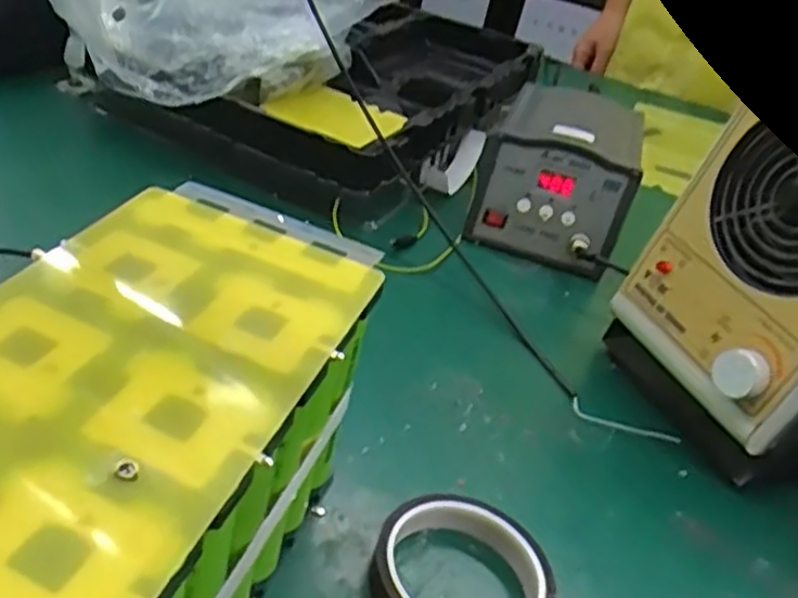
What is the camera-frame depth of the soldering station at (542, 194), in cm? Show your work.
Edge pixels: (586, 91), (532, 260)
True size parallel to the image plane ~ 17.1 cm
Size in the image = sqrt((586 - 532)**2 + (260 - 91)**2) = 177 px
Focal length ~ 760 px
Distance = focal length * true size / size in the image = 760 * 17.1 / 177 = 73.4 cm
